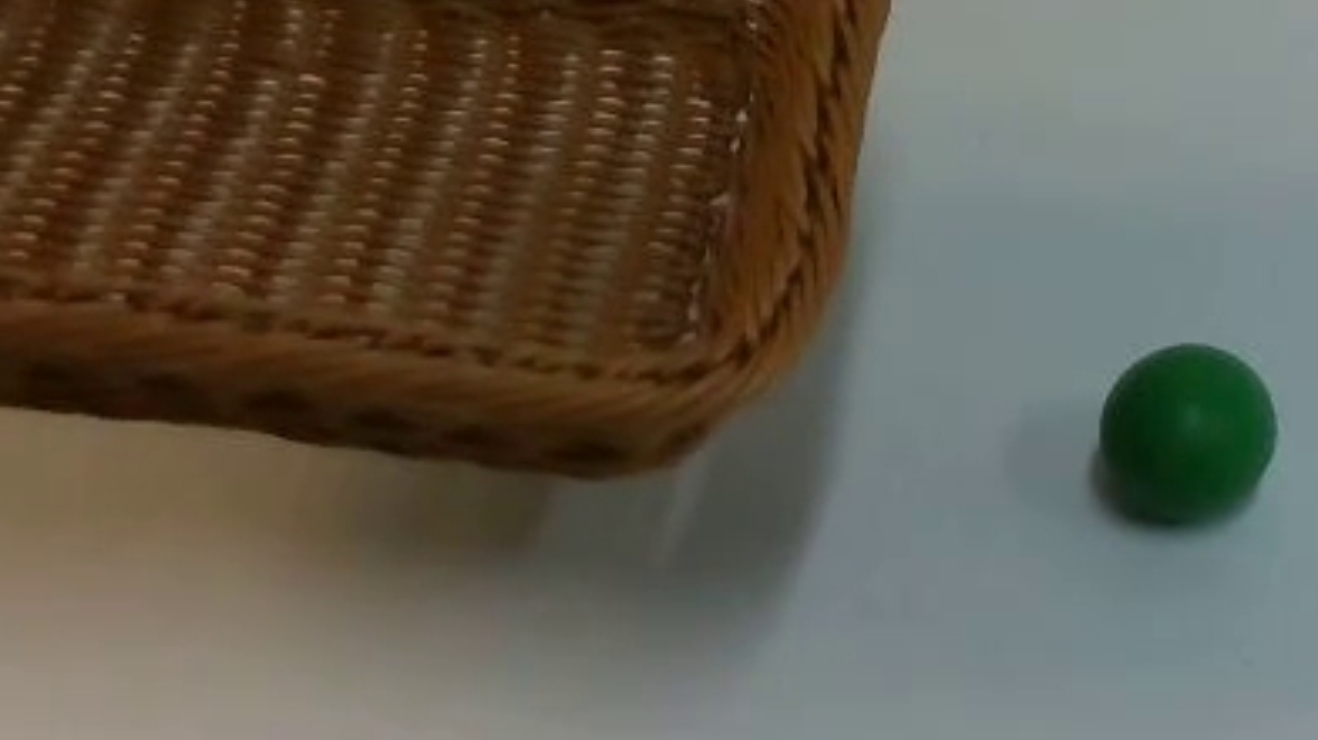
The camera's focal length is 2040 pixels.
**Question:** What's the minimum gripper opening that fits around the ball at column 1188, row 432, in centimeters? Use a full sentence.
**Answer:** The ball at column 1188, row 432 has a width of 4.2 centimeters.

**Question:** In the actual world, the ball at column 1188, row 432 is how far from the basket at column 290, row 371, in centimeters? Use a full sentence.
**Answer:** The ball at column 1188, row 432 and the basket at column 290, row 371 sit about 20.9 centimeters from each other.

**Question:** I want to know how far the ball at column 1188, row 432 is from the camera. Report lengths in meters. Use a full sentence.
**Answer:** Relative to the camera, the ball at column 1188, row 432 sits at a depth of 0.496 meters.

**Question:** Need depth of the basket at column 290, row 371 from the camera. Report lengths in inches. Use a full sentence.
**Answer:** The basket at column 290, row 371 has a depth from the camera of 17.1 inches.

